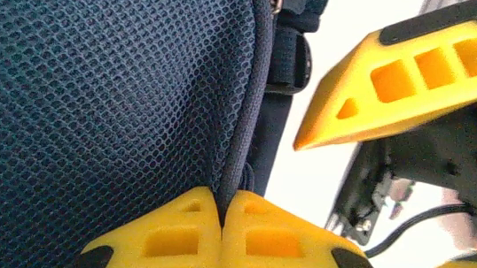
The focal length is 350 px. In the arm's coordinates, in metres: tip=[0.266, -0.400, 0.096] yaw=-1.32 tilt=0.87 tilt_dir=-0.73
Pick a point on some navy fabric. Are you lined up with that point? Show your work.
Navy fabric: pixel (106, 23)
Where the gripper would land, going straight down: (187, 197)
Offset right in the picture ≈ -0.024 m
Offset up in the picture ≈ 0.050 m
Picture right, in the arm's axes = (cos(yaw), sin(yaw)) = (cos(-1.32), sin(-1.32)) = (0.248, -0.969)
Picture up, in the arm's axes = (-sin(yaw), cos(yaw)) = (0.969, 0.248)
Move = offset right × picture right + offset up × picture up = -0.024 × (0.248, -0.969) + 0.050 × (0.969, 0.248) = (0.042, 0.036) m
Target = tip + move = (0.266, -0.400) + (0.042, 0.036) = (0.308, -0.364) m
Distance to move = √(0.042² + 0.036²) = 0.055 m
Lined up (within 0.02 m)? 0.055 ≥ 0.02, so no
